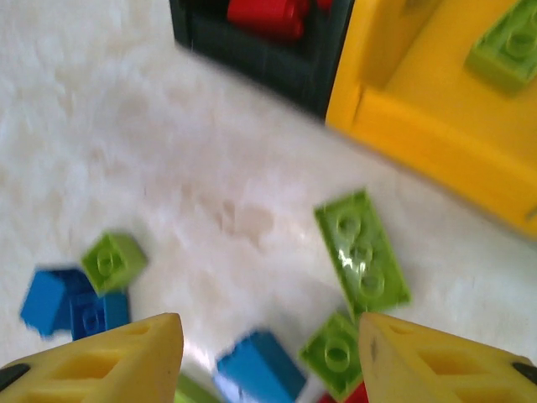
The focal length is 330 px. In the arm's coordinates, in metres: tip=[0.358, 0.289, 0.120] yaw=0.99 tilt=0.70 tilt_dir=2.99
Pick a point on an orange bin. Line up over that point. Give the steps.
Orange bin: at (419, 143)
Where the gripper would land: (331, 294)
Gap right in the image ≈ 0.051 m
Gap up in the image ≈ 0.074 m
Image right, in the arm's axes = (cos(yaw), sin(yaw)) = (cos(0.99), sin(0.99)) = (0.549, 0.836)
Image up, in the arm's axes = (-sin(yaw), cos(yaw)) = (-0.836, 0.549)
Move = gap right × image right + gap up × image up = 0.051 × (0.549, 0.836) + 0.074 × (-0.836, 0.549) = (-0.034, 0.083) m
Goal = tip + move = (0.358, 0.289) + (-0.034, 0.083) = (0.324, 0.372) m
Length of the move = √((-0.034)² + 0.083²) = 0.090 m
Lined up before moving (within 0.02 m)? 0.090 ≥ 0.02, so no
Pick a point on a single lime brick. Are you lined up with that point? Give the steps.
Single lime brick: at (508, 50)
Where the gripper would land: (331, 294)
Gap right in the image ≈ 0.097 m
Gap up in the image ≈ 0.121 m
Image right, in the arm's axes = (cos(yaw), sin(yaw)) = (cos(0.99), sin(0.99)) = (0.549, 0.836)
Image up, in the arm's axes = (-sin(yaw), cos(yaw)) = (-0.836, 0.549)
Move = gap right × image right + gap up × image up = 0.097 × (0.549, 0.836) + 0.121 × (-0.836, 0.549) = (-0.048, 0.148) m
Goal = tip + move = (0.358, 0.289) + (-0.048, 0.148) = (0.310, 0.437) m
Length of the move = √((-0.048)² + 0.148²) = 0.156 m
Lined up (within 0.02 m)? 0.156 ≥ 0.02, so no
